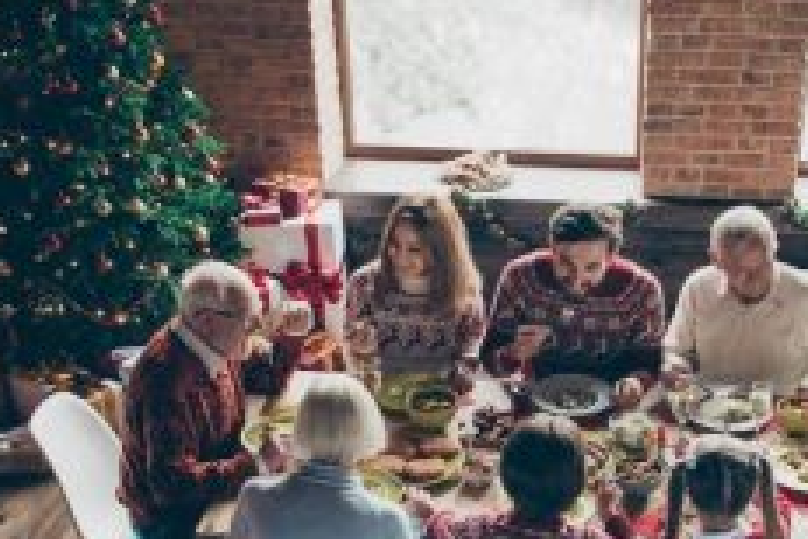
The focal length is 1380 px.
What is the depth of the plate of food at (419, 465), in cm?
376.5
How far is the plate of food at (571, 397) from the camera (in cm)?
406.2
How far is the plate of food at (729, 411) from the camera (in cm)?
400.0
